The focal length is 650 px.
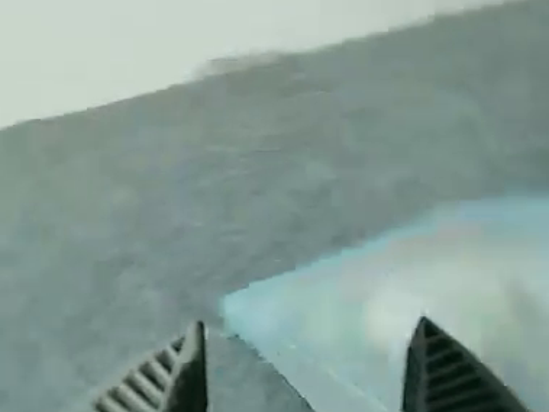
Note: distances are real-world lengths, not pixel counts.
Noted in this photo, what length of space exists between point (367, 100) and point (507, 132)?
0.077m

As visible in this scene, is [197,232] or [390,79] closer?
[197,232]

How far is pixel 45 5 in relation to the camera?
374 millimetres

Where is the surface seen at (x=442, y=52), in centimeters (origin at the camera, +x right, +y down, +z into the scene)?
(9.7, -8.8, 38.3)

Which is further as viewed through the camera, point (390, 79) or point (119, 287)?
point (390, 79)

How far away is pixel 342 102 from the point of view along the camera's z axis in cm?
36.2

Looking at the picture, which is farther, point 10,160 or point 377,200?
point 10,160

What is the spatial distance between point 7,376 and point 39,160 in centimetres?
14.1

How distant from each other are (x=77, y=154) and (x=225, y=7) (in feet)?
0.413

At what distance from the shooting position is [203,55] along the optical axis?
1.354 feet

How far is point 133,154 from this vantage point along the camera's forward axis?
13.99 inches

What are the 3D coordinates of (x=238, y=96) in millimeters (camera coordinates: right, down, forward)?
(-21, -63, 382)

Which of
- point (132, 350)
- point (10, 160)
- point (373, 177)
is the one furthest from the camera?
point (10, 160)

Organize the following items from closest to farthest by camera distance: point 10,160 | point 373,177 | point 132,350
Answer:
point 132,350
point 373,177
point 10,160

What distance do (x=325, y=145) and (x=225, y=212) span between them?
66mm

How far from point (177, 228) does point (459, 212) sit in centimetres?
13.0

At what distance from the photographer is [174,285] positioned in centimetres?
28.3

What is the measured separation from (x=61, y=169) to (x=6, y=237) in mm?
52

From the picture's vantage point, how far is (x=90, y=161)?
35.7 cm

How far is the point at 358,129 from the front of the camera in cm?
34.3

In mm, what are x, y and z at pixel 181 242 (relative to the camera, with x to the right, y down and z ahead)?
(-43, 17, 302)

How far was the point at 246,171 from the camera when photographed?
13.06 inches

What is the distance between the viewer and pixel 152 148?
14.06 inches
